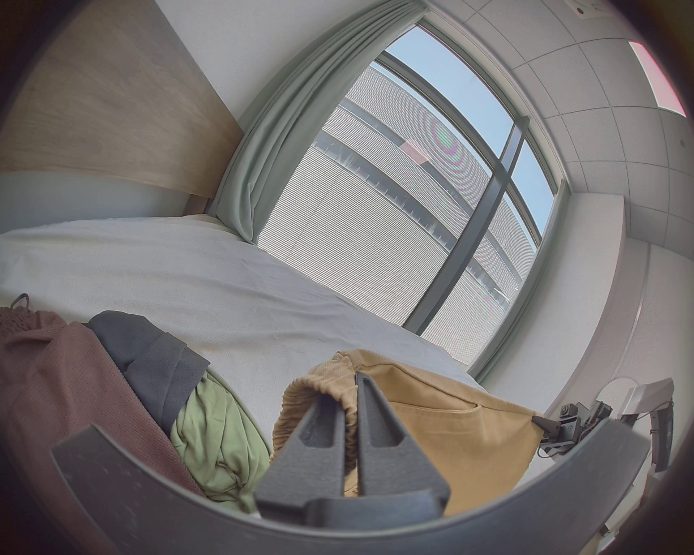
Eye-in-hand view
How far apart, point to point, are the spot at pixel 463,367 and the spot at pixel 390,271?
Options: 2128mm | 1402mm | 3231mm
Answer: 1402mm
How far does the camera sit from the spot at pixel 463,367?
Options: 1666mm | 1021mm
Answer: 1666mm
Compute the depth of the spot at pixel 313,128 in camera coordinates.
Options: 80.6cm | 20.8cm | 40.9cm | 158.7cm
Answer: 80.6cm
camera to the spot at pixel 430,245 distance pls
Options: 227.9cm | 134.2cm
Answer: 134.2cm
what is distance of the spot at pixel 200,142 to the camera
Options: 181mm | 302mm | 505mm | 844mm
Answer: 505mm
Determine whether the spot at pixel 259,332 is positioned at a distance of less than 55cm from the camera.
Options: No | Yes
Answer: Yes
